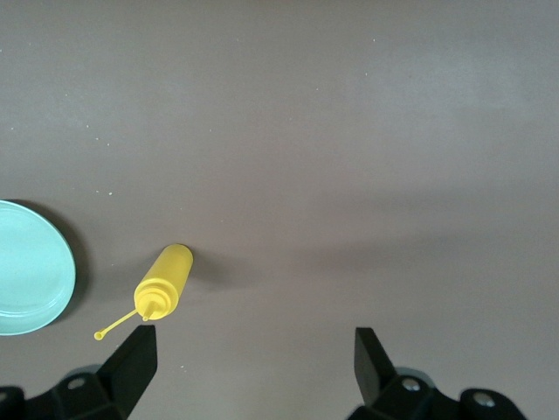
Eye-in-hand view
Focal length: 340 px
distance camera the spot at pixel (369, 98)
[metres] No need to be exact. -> approximately 0.48 metres
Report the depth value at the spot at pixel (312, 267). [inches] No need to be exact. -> approximately 21 inches
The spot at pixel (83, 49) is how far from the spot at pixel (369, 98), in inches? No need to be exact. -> approximately 15 inches
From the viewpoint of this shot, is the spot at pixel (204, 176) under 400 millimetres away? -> no
